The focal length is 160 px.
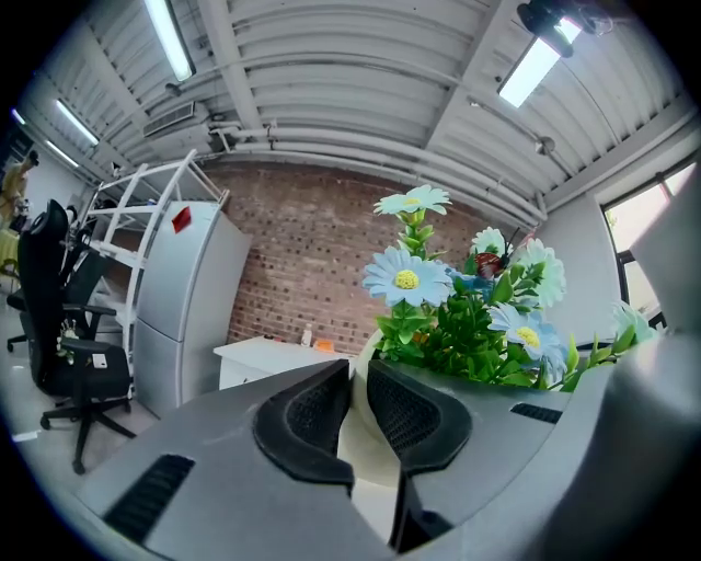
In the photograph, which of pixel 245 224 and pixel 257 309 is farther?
pixel 245 224

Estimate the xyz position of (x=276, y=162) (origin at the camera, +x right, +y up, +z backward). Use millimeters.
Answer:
(-867, 1319, -1530)

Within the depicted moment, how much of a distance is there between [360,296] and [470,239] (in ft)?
4.478

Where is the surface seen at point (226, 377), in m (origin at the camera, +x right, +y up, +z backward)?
(-0.664, -0.506, -0.663)

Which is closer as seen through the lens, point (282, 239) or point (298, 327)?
point (298, 327)

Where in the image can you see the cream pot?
[366,455]

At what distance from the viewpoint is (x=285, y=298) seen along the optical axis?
1.311m

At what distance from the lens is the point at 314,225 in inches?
56.65

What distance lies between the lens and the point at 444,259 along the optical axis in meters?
1.498

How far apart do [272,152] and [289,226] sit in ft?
2.760

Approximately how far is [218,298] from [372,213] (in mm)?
1477

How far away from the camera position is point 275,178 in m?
1.493

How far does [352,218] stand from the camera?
148.1 centimetres

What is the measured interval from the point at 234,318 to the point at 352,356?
1047 mm

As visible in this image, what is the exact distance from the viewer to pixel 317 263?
1384mm

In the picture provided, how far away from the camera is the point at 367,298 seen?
137.4cm

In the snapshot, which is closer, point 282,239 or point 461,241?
point 282,239

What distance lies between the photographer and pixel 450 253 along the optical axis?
151.6 centimetres
